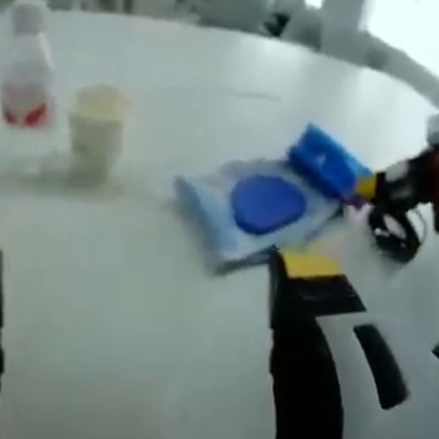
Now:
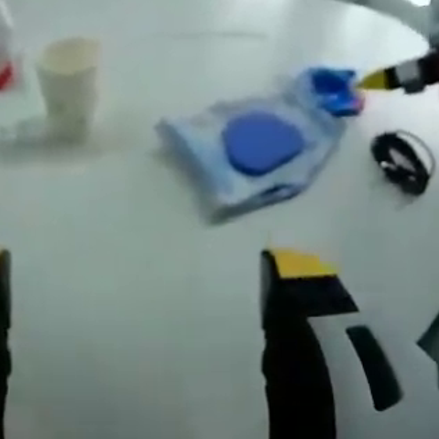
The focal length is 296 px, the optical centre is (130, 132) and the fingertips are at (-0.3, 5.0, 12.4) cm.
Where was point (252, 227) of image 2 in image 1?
[250, 282]
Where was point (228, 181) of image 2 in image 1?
[233, 238]
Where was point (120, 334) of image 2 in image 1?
[119, 368]
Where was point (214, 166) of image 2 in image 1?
[221, 222]
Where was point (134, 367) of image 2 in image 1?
[129, 399]
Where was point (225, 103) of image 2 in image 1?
[237, 164]
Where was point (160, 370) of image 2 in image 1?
[153, 403]
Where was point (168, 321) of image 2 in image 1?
[166, 361]
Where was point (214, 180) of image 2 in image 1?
[220, 236]
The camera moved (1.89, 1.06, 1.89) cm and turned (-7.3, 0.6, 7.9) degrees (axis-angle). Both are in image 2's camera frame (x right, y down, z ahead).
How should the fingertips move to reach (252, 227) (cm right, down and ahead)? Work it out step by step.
Same point in image 1: (250, 282)
Lens distortion: too large to triangulate
Estimated depth: about 22.0 cm
Right of the camera: about 10.0 cm
Down from the camera: about 7.8 cm
Offset = (right, down, depth) - fingertips = (10.0, 7.8, 22.0) - (-0.3, 5.0, 12.4) = (10.3, 2.8, 9.6) cm
Would the fingertips close on that exact spot? no
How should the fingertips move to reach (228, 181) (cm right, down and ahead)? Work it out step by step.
Same point in image 1: (233, 238)
Lens distortion: too large to triangulate
Estimated depth: about 24.7 cm
Right of the camera: about 8.6 cm
Down from the camera: about 4.3 cm
Offset = (right, down, depth) - fingertips = (8.6, 4.3, 24.7) - (-0.3, 5.0, 12.4) = (8.9, -0.7, 12.3) cm
Would the fingertips close on that exact spot? no
